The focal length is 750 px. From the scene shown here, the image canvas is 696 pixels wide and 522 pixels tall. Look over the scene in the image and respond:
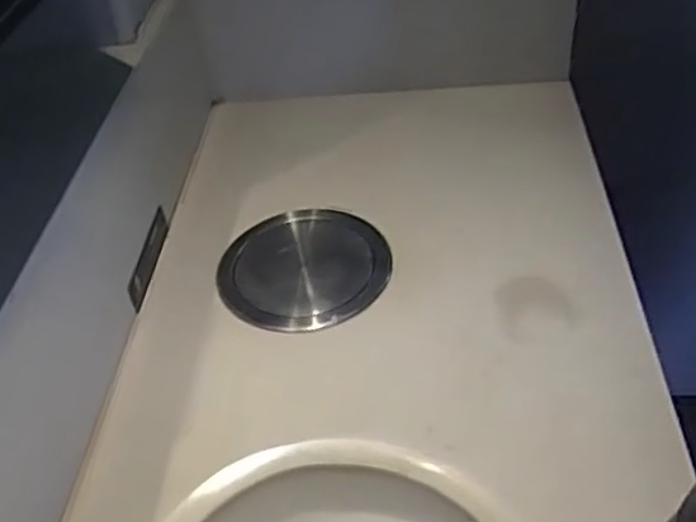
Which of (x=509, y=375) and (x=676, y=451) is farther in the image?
(x=509, y=375)

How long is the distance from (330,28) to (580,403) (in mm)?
681

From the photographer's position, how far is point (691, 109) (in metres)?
1.21

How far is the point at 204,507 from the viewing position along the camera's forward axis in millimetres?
643

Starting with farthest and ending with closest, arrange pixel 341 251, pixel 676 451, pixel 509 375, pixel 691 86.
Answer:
pixel 691 86 → pixel 341 251 → pixel 509 375 → pixel 676 451

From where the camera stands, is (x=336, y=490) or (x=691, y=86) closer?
(x=336, y=490)

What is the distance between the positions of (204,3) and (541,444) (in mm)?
760

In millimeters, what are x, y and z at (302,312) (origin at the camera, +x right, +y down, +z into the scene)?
(-50, 55, 807)

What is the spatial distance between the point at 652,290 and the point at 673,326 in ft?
0.29

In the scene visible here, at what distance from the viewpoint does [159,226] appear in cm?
89.3

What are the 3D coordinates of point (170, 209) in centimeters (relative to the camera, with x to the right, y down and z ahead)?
(-22.0, -6.3, 92.0)

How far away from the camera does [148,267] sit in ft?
2.77

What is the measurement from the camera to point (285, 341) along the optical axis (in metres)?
0.78

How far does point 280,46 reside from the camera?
1151 mm

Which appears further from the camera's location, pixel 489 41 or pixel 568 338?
pixel 489 41

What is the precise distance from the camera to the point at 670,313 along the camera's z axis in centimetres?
140.6

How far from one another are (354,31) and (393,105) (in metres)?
0.16

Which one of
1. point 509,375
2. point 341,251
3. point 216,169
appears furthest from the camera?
point 216,169

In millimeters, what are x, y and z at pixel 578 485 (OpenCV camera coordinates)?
(194, 190, 646)

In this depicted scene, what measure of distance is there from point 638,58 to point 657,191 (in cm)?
25.7

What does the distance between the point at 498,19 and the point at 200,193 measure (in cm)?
52.1

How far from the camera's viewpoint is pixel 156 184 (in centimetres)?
89.0

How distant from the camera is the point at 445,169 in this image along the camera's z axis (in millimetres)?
1070
